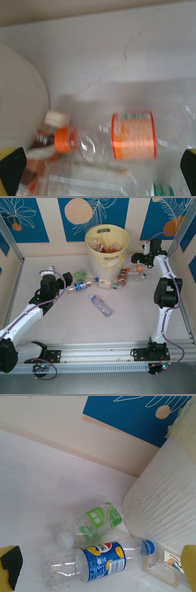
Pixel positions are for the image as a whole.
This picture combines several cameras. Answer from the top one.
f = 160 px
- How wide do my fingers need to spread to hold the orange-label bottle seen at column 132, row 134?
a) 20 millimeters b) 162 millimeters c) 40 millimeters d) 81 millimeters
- c
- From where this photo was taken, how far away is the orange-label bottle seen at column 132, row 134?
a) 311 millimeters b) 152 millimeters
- b
